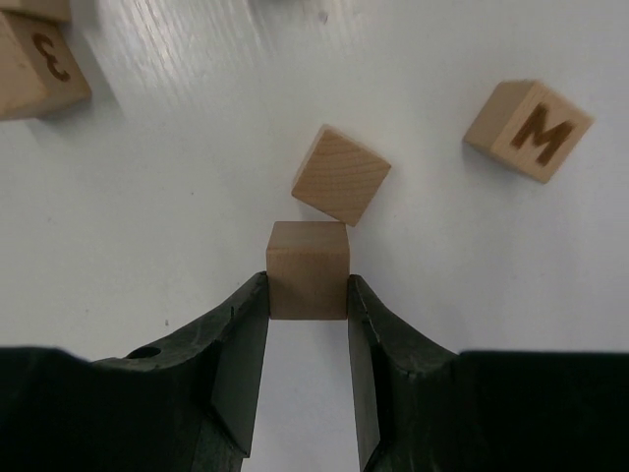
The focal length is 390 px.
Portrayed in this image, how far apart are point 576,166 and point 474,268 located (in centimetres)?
6.8

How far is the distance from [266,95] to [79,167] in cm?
9.3

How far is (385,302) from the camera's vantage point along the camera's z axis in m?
0.206

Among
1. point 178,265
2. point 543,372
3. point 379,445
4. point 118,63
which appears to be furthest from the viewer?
point 178,265

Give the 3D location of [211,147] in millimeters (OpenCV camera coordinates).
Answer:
(-50, -39, 175)

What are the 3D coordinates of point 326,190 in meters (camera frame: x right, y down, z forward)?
(0.002, -0.017, 0.154)

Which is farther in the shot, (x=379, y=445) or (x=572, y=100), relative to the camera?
(x=572, y=100)

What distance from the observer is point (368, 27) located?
159mm

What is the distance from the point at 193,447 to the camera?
0.069m

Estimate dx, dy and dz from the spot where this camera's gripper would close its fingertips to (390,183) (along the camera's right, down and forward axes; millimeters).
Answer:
(37, -42, 34)

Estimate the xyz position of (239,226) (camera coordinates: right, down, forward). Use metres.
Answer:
(-0.041, -0.004, 0.189)

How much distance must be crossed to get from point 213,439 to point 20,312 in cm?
18.8

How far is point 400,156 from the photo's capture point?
0.179 m

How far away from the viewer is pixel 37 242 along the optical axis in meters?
0.189

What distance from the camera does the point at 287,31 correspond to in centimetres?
15.9

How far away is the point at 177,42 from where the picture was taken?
0.159 m

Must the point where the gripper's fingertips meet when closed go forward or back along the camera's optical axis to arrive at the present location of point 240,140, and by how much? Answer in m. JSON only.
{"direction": "forward", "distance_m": 0.025}

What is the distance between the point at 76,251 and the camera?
19.2 centimetres

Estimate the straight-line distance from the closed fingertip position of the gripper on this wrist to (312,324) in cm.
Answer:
6.9

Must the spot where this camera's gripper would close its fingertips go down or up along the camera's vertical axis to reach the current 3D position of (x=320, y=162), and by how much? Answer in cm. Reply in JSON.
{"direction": "up", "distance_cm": 4.6}

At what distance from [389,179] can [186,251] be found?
10.6 cm

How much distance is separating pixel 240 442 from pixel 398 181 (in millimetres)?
128

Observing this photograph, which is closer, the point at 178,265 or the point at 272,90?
the point at 272,90

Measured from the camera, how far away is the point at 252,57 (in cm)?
16.2

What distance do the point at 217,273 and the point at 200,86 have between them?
0.090m

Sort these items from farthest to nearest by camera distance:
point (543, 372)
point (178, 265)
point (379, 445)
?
point (178, 265) > point (379, 445) > point (543, 372)

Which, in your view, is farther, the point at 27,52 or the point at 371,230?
the point at 371,230
